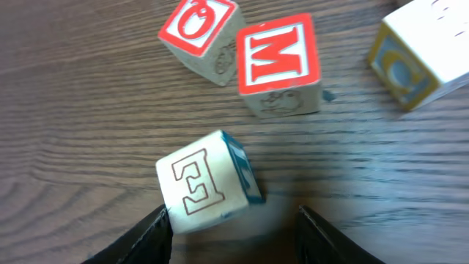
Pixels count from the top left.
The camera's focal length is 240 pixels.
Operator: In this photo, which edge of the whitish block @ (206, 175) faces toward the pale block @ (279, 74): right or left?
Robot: right
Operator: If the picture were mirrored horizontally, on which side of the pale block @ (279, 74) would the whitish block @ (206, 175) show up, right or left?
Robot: right
